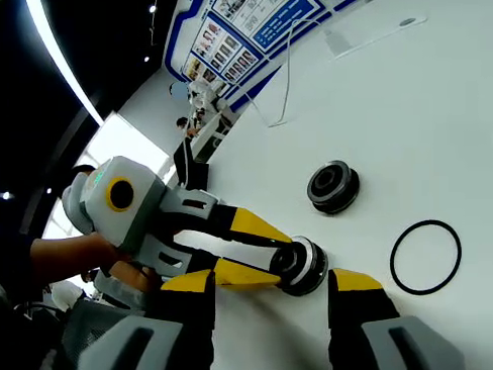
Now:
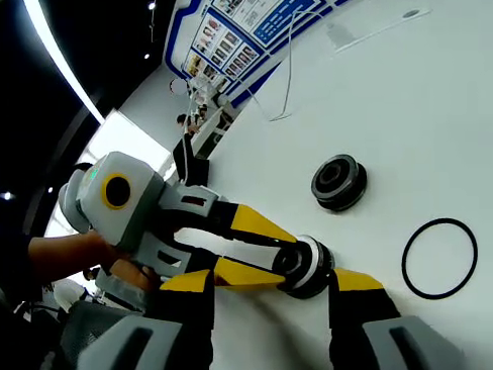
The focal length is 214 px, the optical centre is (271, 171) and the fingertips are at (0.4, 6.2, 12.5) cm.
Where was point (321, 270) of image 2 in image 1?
[315, 269]
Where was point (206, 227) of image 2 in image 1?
[206, 229]
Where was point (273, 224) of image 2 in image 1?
[270, 226]
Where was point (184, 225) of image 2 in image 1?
[184, 228]
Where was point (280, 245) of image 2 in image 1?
[276, 245]
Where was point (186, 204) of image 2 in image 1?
[187, 207]
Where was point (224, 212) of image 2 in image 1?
[223, 215]
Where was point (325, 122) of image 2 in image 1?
[322, 129]
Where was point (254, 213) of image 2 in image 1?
[252, 216]
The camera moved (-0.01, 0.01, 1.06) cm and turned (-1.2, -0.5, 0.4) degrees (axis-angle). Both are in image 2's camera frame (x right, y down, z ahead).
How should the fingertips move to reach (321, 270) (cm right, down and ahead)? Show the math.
Match in image 1: (315, 269)
Lens distortion: too large to triangulate
Estimated depth ~ 11.7 cm
Right of the camera ~ 3.0 cm
Down from the camera ~ 5.9 cm
Offset = (right, down, depth) - fingertips = (3.0, 5.9, 11.7) - (0.4, 6.2, 12.5) = (2.6, -0.3, -0.8) cm
Would the fingertips close on that exact spot? maybe
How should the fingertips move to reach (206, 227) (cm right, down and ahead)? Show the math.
Match in image 1: (206, 229)
Lens distortion: small
Corrected for the turn = (206, 229) rotated by (1.2, 0.5, -0.4) degrees = (209, 225)
Shift in x = 209 - 206 = 3 px, too small to triangulate
Estimated depth ~ 15.5 cm
Right of the camera ~ -5.0 cm
Down from the camera ~ 4.3 cm
Offset = (right, down, depth) - fingertips = (-5.0, 4.3, 15.5) - (0.4, 6.2, 12.5) = (-5.4, -1.9, 3.0) cm
Would the fingertips close on that exact spot? no
